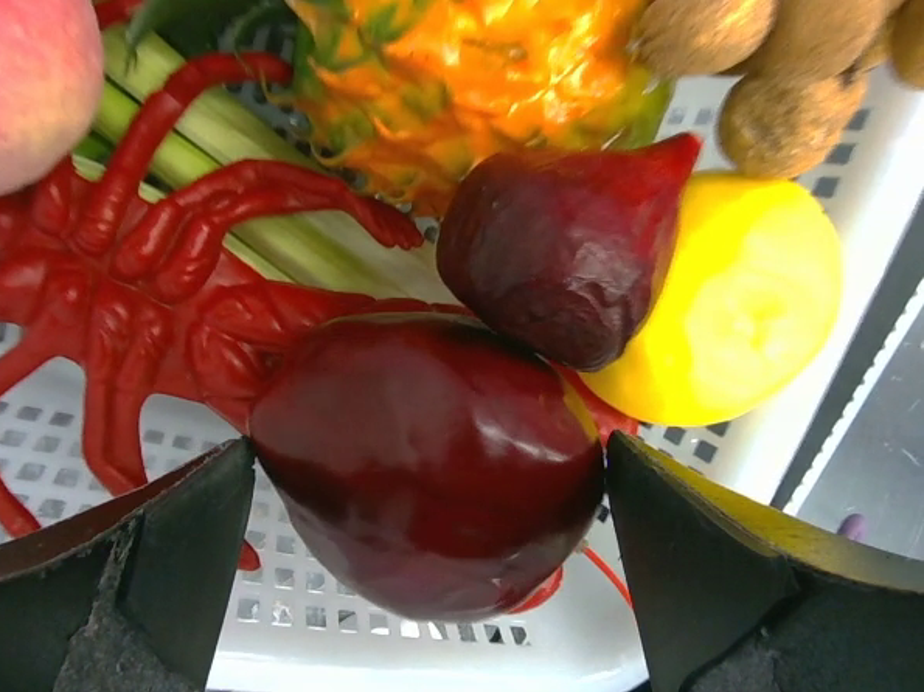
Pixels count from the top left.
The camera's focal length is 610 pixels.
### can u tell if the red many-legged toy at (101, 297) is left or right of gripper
left

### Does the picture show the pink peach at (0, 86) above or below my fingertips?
above

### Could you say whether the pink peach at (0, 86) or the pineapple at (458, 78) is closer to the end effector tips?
the pineapple

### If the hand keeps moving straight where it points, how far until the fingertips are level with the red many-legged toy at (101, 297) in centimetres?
4.2 centimetres

